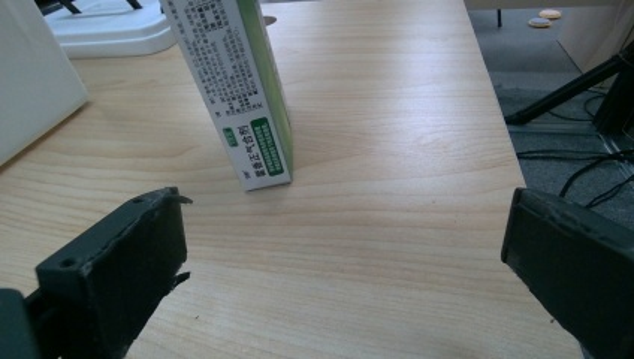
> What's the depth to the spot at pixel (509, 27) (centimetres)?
~189.6 cm.
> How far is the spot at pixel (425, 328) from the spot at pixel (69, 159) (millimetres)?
~248 mm.
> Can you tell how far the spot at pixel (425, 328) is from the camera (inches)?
~4.7 in.
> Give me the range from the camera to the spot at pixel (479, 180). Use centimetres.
~17.0 cm.
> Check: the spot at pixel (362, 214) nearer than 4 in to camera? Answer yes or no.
No.
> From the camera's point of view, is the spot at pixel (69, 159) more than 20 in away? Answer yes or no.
No.
